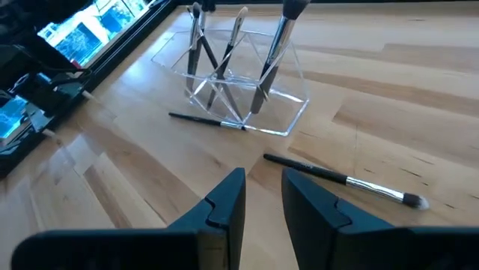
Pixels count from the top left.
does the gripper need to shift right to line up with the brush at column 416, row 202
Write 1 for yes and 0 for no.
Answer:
1
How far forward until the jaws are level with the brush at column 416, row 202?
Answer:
1.8 in
